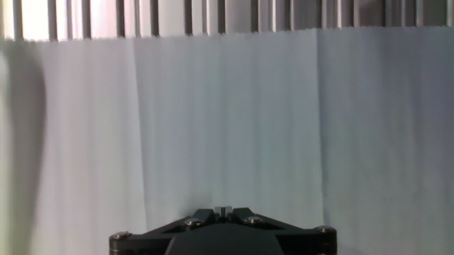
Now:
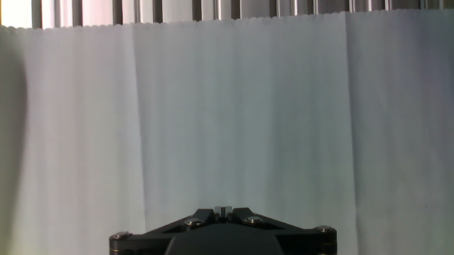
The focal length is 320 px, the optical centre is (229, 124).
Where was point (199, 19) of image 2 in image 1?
[190, 32]
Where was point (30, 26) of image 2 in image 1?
[47, 37]
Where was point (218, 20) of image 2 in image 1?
[207, 34]
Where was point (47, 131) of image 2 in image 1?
[63, 128]
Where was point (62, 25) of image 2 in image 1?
[74, 37]
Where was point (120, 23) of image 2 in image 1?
[123, 36]
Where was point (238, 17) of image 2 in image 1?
[224, 31]
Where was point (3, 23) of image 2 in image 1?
[24, 36]
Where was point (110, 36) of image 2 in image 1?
[115, 48]
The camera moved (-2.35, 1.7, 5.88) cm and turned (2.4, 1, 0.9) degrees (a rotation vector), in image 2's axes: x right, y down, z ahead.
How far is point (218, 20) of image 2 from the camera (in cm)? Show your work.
Match in image 1: (207, 34)
Lens distortion: small
With the camera's turn undone = (207, 34) rotated by (-2.4, -1, -0.9) degrees = (200, 49)
Shift in y = 49 - 20 = 29 px
Pixels from centre = 49 - 124 = -75 px
Depth = (focal length * move down - pixels from centre * move ahead) / shift = (320 * 1.7 - (-75) * 5.88) / 29 = (544 - (-441)) / 29 = 985 / 29 = 34.0 cm
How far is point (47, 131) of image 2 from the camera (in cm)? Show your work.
Match in image 1: (63, 128)
Lens distortion: small
With the camera's turn undone = (63, 128) rotated by (-2.4, -1, -0.9) degrees = (56, 144)
Shift in y = 144 - 131 = 13 px
Pixels from centre = 144 - 124 = 20 px
Depth = (focal length * move down - pixels from centre * move ahead) / shift = (320 * 1.7 - 20 * 5.88) / 13 = (544 - 117.6) / 13 = 426.4 / 13 = 32.8 cm
